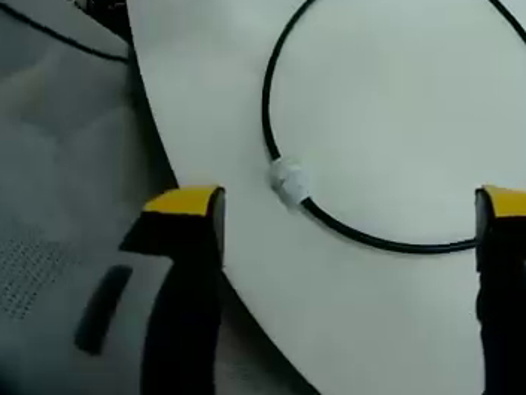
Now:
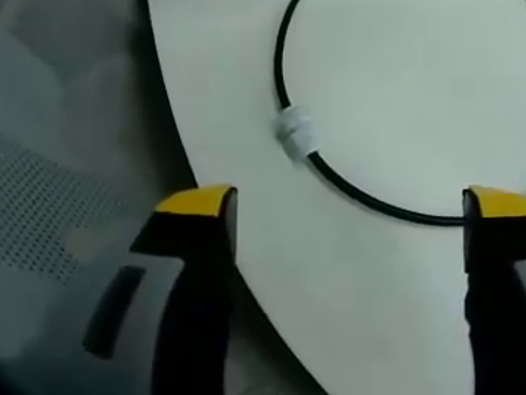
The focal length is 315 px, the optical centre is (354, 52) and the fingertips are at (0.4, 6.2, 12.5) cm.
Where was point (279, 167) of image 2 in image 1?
[275, 214]
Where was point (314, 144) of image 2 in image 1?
[305, 192]
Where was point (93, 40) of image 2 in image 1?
[90, 111]
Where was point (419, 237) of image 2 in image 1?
[419, 265]
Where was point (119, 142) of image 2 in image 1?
[122, 199]
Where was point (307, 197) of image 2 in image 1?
[304, 239]
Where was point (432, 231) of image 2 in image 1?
[432, 259]
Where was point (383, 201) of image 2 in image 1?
[381, 238]
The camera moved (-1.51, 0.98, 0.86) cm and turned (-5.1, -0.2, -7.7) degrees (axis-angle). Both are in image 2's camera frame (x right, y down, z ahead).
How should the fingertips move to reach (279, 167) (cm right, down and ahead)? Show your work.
Same point in image 1: (275, 214)
Lens distortion: too large to triangulate
Estimated depth ≈ 18.4 cm
Right of the camera ≈ -4.7 cm
Down from the camera ≈ 7.2 cm
Offset = (right, down, depth) - fingertips = (-4.7, 7.2, 18.4) - (0.4, 6.2, 12.5) = (-5.1, 1.0, 5.9) cm
If I closed now, would that point be between the fingertips? no
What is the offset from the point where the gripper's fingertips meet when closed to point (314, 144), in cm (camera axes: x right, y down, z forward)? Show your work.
Same point in image 1: (305, 192)
Lens distortion: too large to triangulate
Estimated depth ≈ 18.9 cm
Right of the camera ≈ -2.5 cm
Down from the camera ≈ 5.7 cm
Offset = (right, down, depth) - fingertips = (-2.5, 5.7, 18.9) - (0.4, 6.2, 12.5) = (-2.9, -0.5, 6.4) cm
If I closed now, would that point be between the fingertips? no
